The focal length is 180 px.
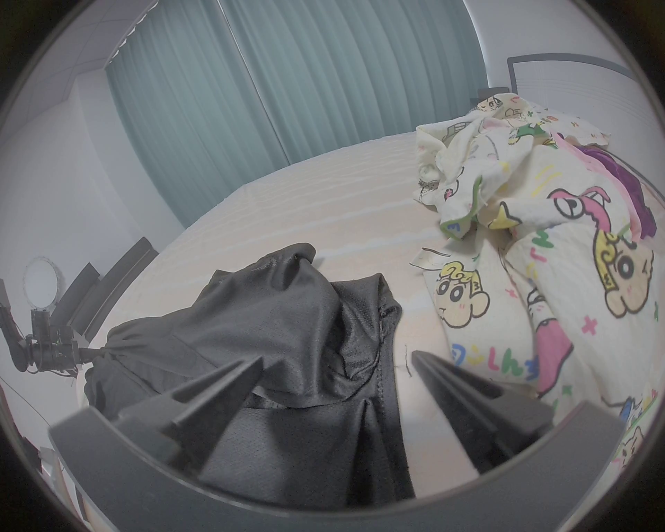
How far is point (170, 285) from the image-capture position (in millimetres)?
295

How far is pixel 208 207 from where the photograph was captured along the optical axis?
5.700ft

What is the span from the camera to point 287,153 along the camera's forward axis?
1.285m

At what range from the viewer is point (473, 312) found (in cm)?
7.0

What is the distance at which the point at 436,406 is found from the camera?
0.069 m

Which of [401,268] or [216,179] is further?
[216,179]

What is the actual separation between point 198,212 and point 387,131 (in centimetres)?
214.1

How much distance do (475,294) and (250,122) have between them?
1.756 m

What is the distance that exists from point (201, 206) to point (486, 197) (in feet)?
7.848

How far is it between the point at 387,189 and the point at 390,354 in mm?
253

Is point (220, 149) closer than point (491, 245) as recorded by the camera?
No

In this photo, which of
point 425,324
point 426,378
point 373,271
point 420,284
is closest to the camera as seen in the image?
point 426,378

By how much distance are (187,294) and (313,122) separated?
1.420 metres

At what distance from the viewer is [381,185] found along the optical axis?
0.294m

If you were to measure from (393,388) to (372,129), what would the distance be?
4.987 ft

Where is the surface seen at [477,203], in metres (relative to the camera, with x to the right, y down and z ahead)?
(0.069, -0.030, 0.068)

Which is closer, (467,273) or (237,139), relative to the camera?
(467,273)

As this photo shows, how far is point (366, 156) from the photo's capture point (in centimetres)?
52.3

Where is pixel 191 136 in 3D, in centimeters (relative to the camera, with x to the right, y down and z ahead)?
(-133.2, -123.1, 119.0)

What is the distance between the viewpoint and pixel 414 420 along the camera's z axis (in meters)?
0.068

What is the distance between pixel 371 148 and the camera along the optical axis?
2.102 ft

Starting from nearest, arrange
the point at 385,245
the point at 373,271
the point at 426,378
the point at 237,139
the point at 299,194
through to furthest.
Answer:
the point at 426,378 → the point at 373,271 → the point at 385,245 → the point at 299,194 → the point at 237,139

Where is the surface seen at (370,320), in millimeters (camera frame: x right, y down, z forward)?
(26, 35, 114)
